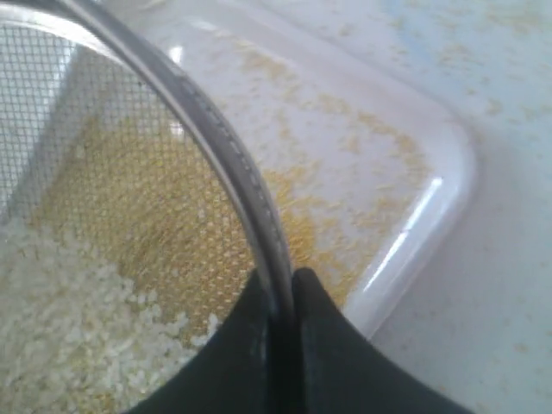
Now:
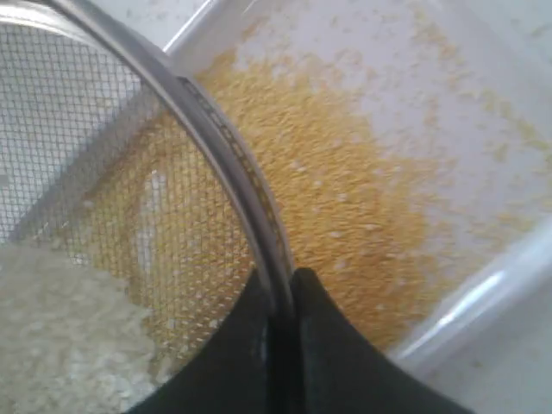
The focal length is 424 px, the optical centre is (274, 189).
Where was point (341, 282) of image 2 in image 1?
hidden
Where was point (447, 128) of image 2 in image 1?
[307, 135]
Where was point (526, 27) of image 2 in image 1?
[348, 24]
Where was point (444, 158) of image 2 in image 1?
[312, 162]
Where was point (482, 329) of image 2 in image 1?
[394, 313]
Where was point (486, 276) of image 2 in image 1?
[381, 261]
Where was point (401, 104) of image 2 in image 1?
[260, 123]
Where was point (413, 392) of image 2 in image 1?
on the gripper
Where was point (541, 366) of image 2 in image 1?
[458, 334]
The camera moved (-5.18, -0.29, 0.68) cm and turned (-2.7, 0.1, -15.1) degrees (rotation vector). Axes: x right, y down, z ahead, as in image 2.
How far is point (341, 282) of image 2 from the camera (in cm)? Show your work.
Same point in image 1: hidden, so can't triangulate
Estimated depth ≈ 18.9 cm
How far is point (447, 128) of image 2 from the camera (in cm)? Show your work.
Same point in image 1: (307, 135)
Lens distortion: small
Without the rotation = (307, 135) rotated by (2.7, -0.1, 15.1) degrees = (322, 125)
Parallax in x = 322 - 447 = -125 px
Pixels from centre = 322 - 274 = 48 px
Depth = (focal length × move right - pixels from centre × move ahead) / parallax = (424 × (-5.18) - 48 × 0.68) / (-125) = (-2196.32 - 32.64) / (-125) = -2228.96 / (-125) = 17.8 cm
